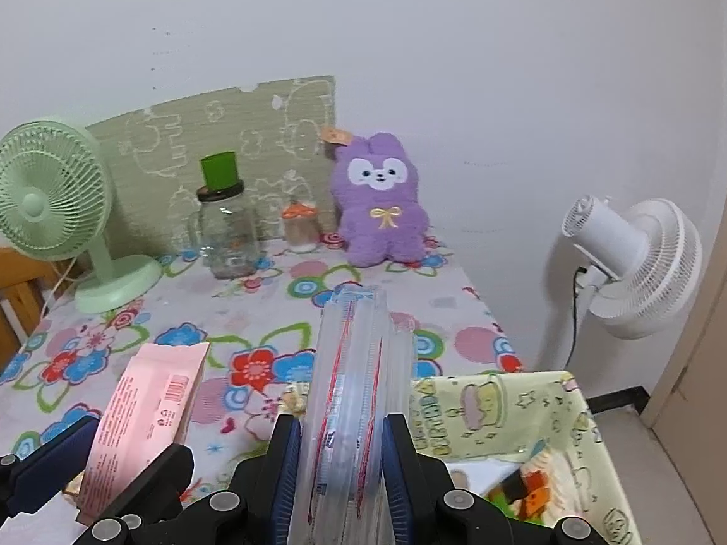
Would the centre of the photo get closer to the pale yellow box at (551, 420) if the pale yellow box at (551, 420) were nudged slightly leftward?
yes
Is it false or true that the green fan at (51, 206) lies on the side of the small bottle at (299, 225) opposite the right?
true
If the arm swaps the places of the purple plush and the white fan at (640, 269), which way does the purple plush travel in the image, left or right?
right
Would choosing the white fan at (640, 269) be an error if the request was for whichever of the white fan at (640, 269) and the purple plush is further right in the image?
no
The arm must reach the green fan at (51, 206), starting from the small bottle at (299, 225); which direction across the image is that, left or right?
left
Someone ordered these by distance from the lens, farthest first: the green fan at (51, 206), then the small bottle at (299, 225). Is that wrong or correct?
wrong
